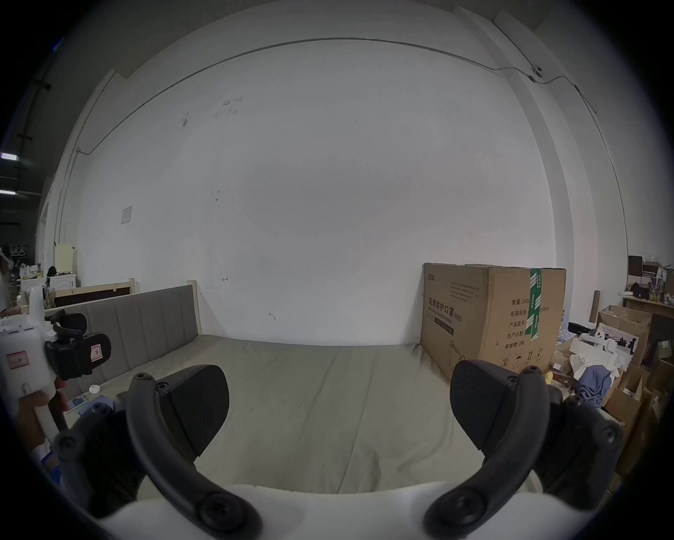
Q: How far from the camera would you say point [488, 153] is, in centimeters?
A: 103.1 cm
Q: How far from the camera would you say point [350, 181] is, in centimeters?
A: 112.1 cm
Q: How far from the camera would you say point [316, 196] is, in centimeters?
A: 113.6 cm
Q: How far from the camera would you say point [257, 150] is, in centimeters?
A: 113.7 cm
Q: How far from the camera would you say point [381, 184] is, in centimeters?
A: 111.0 cm
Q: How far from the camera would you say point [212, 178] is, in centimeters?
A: 116.0 cm
